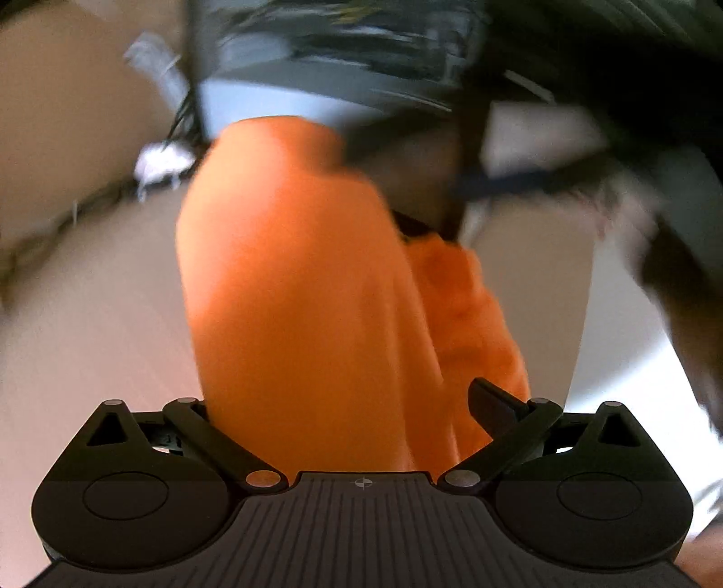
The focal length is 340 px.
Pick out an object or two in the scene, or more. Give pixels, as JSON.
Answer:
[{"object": "orange cloth", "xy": [294, 290]}]

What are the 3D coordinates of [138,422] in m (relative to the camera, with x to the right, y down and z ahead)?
(-0.064, 0.035, 0.078)

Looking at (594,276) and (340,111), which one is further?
(594,276)

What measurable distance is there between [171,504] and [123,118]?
1.498 feet

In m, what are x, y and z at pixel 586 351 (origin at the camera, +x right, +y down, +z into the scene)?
(0.186, 0.040, 0.234)

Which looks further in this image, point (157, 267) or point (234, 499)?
point (157, 267)

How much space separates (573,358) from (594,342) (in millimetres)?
49

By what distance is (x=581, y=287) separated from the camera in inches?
10.42

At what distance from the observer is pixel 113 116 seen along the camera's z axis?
29.0 centimetres

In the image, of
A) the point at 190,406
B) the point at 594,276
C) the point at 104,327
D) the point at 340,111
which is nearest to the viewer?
the point at 190,406

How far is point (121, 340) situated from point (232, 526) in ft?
0.70

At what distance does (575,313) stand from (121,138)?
538 mm

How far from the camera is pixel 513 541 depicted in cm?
4.1

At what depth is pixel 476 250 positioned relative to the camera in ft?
0.92

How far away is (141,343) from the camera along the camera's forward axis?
0.654 ft

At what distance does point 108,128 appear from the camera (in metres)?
0.29

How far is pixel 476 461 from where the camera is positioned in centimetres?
6.6

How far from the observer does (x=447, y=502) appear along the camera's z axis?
53 mm
